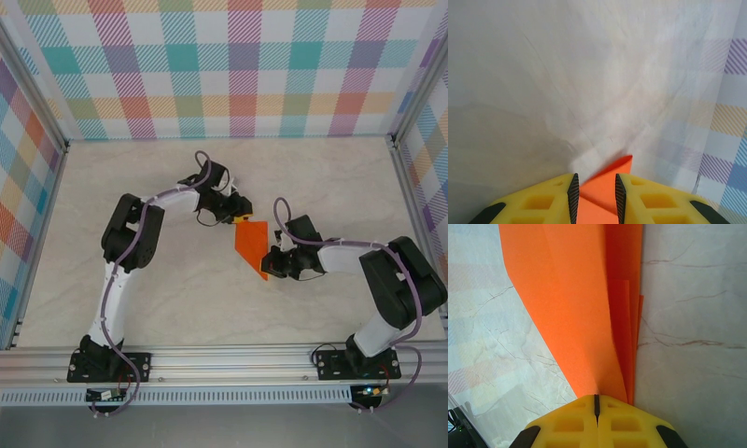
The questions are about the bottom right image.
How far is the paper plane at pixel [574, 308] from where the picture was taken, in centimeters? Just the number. 8.2
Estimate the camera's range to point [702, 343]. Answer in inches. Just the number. 2.2
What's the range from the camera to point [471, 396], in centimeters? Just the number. 30.9
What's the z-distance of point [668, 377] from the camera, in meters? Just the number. 0.066
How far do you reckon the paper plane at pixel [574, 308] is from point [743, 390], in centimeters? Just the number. 6.6
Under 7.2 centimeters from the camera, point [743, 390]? yes
